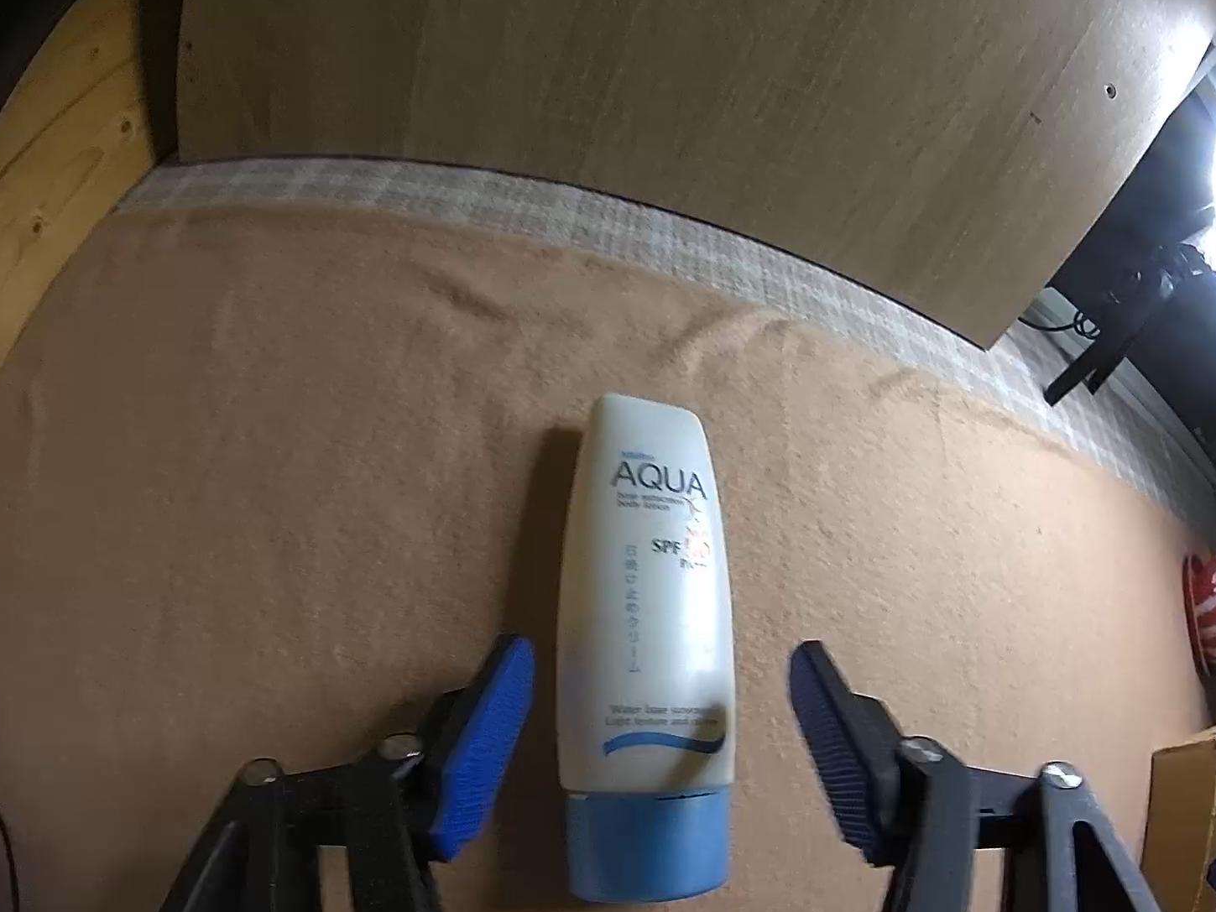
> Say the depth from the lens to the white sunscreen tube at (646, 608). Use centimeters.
12.6 centimeters.
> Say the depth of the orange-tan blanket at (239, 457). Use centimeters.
12.7 centimeters.
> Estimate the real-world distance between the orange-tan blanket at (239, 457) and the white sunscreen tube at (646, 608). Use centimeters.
14.0 centimeters.
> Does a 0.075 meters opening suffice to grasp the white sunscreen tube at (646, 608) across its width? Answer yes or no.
Yes.
